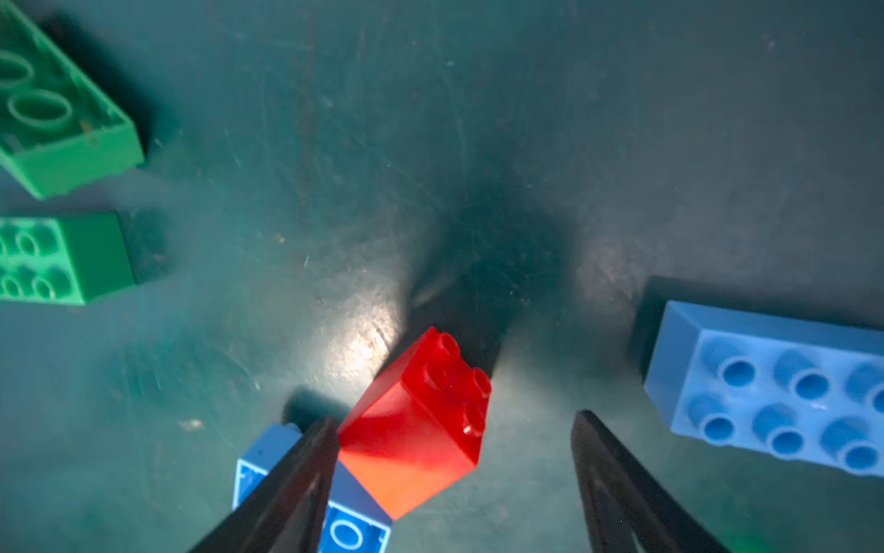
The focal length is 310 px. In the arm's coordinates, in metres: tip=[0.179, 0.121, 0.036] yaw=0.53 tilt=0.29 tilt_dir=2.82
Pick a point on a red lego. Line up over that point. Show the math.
Red lego: pixel (410, 434)
Going straight down, the gripper lands at: (438, 436)
Offset right in the image: about -0.007 m
Offset up in the image: about 0.003 m
Image right, in the arm's axes = (cos(yaw), sin(yaw)) = (cos(0.53), sin(0.53)) = (0.863, 0.506)
Image up, in the arm's axes = (-sin(yaw), cos(yaw)) = (-0.506, 0.863)
Move = offset right * image right + offset up * image up = -0.007 * (0.863, 0.506) + 0.003 * (-0.506, 0.863) = (-0.008, -0.001) m
Target = tip + move = (0.179, 0.121) + (-0.008, -0.001) = (0.171, 0.120) m
Length of the move = sqrt((-0.008)^2 + (-0.001)^2) = 0.008 m
Lined up before moving (within 0.02 m)? 0.008 < 0.02, so yes
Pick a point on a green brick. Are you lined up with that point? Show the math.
Green brick: pixel (81, 154)
Going straight down, the gripper lands at: (438, 436)
Offset right in the image: about -0.123 m
Offset up in the image: about 0.078 m
Image right, in the arm's axes = (cos(yaw), sin(yaw)) = (cos(0.53), sin(0.53)) = (0.863, 0.506)
Image up, in the arm's axes = (-sin(yaw), cos(yaw)) = (-0.506, 0.863)
Move = offset right * image right + offset up * image up = -0.123 * (0.863, 0.506) + 0.078 * (-0.506, 0.863) = (-0.146, 0.005) m
Target = tip + move = (0.179, 0.121) + (-0.146, 0.005) = (0.033, 0.126) m
Length of the move = sqrt((-0.146)^2 + 0.005^2) = 0.146 m
Lined up (within 0.02 m)? 0.146 >= 0.02, so no
